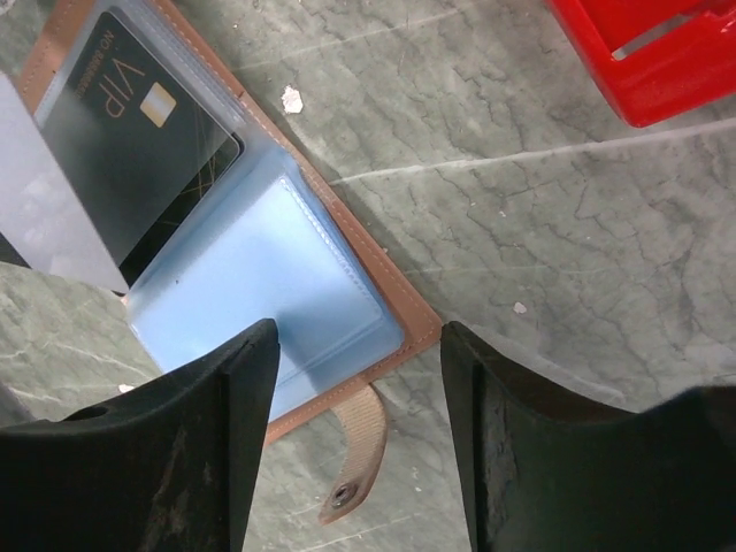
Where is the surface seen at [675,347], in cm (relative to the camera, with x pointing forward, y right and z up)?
(14.0, 9.4, -2.4)

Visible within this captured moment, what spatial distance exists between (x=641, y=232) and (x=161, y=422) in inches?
5.11

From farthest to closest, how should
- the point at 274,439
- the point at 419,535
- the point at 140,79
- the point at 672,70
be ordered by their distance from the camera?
the point at 419,535
the point at 140,79
the point at 274,439
the point at 672,70

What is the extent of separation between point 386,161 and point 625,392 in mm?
110

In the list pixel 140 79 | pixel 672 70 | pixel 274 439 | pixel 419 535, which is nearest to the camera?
pixel 672 70

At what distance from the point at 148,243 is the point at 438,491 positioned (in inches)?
5.90

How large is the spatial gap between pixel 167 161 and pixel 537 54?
0.114m

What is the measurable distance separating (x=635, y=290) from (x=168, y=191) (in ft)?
0.493

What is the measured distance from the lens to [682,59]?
77 millimetres

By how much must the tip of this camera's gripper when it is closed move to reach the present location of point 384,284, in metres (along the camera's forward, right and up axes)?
(0.005, 0.006, 0.013)

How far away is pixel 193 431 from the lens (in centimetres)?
6.3

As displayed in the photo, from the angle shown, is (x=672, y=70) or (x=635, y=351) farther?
(x=635, y=351)

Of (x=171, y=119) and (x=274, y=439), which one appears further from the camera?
(x=171, y=119)

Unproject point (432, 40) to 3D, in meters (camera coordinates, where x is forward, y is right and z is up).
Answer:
(0.123, 0.015, 0.064)

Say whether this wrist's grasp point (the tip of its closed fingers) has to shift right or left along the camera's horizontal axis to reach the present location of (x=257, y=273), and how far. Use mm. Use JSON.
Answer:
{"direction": "left", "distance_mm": 37}

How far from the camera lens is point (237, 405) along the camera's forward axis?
83mm

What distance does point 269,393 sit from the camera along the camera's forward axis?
10.9 centimetres

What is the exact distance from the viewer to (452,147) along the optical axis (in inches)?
5.25

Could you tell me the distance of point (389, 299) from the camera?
0.156m

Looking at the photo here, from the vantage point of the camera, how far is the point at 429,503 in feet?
0.631

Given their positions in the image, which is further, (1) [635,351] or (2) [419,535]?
(2) [419,535]

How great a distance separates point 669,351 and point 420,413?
0.088 meters

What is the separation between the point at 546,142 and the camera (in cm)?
12.6

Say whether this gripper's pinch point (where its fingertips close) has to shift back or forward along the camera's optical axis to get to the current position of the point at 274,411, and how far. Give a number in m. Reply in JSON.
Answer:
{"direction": "back", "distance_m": 0.037}

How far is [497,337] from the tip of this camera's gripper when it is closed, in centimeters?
4.5

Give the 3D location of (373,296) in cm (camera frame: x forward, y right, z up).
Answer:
(14.2, -0.1, -0.7)

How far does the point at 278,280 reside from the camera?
15.0 centimetres
